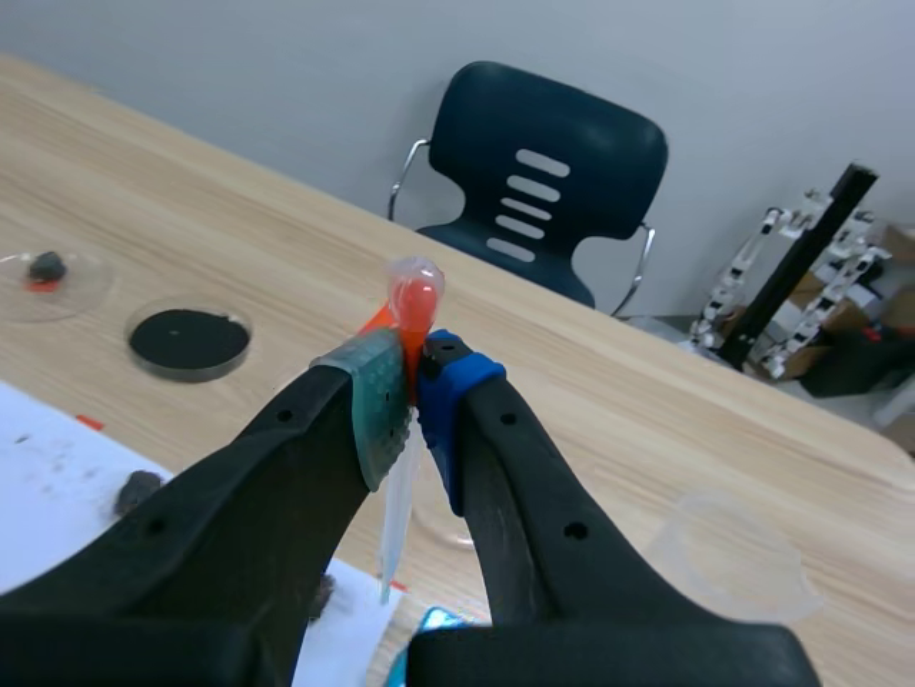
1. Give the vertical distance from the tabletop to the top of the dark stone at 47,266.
The top of the dark stone at 47,266 is 0.018 m above the tabletop.
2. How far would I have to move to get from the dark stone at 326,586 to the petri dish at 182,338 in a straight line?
The Euclidean distance from the dark stone at 326,586 to the petri dish at 182,338 measures 0.232 m.
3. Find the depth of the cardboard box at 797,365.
The distance between the camera and the cardboard box at 797,365 comes out to 2.013 m.
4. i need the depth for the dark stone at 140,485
Measured from the camera, the dark stone at 140,485 is 0.316 m away.
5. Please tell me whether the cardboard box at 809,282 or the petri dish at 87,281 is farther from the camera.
Looking at the cardboard box at 809,282 and the petri dish at 87,281, the one further back is the cardboard box.
